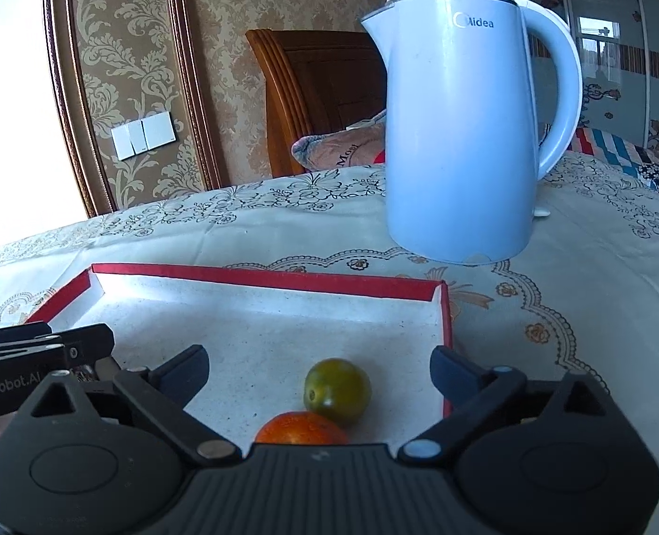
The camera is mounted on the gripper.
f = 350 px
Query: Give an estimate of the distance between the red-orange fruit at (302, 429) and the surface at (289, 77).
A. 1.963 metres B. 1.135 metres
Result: B. 1.135 metres
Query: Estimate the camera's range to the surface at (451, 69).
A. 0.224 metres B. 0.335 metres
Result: A. 0.224 metres
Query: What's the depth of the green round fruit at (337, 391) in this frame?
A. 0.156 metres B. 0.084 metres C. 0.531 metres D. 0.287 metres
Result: A. 0.156 metres
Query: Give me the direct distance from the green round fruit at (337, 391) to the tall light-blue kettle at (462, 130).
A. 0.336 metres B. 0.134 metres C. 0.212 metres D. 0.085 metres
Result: C. 0.212 metres
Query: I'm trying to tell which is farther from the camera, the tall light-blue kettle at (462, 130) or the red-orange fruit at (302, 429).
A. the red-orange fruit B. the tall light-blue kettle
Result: B. the tall light-blue kettle
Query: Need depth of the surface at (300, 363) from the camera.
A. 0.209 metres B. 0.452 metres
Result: A. 0.209 metres
